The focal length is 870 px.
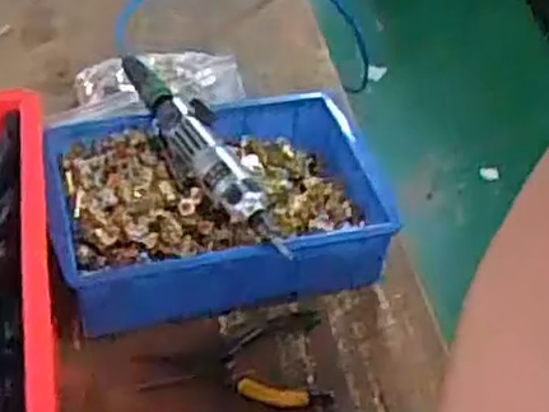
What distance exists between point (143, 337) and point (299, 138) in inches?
10.70

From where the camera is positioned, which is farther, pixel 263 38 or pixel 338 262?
pixel 263 38

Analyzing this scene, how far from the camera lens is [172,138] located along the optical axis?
80.0 centimetres

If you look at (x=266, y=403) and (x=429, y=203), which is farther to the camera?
(x=429, y=203)

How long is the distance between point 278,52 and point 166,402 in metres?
0.608

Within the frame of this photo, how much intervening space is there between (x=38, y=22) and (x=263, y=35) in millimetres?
322

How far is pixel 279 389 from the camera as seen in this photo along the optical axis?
71.3 cm

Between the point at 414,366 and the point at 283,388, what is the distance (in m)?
0.120

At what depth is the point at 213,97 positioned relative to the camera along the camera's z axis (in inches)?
35.75

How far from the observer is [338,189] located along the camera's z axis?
0.835m

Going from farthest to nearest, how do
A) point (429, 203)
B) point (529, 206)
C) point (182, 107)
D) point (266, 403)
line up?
point (429, 203)
point (182, 107)
point (266, 403)
point (529, 206)

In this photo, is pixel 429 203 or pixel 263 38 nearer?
pixel 263 38

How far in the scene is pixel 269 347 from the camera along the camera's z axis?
0.744 meters

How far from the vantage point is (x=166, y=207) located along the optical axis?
0.758 m

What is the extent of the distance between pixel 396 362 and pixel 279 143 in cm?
25.9

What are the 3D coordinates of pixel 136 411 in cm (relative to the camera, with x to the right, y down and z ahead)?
(-10.9, 16.2, 68.8)

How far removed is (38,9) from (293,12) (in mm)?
358

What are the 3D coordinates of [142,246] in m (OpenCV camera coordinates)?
(-0.111, 0.034, 0.729)

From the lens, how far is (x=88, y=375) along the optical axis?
70.7cm

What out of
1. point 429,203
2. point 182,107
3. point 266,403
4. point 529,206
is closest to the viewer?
point 529,206

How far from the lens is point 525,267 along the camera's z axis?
44.3 centimetres

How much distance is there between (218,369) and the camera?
0.727 metres

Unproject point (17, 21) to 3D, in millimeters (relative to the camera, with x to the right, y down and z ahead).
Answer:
(-358, -257, 1213)
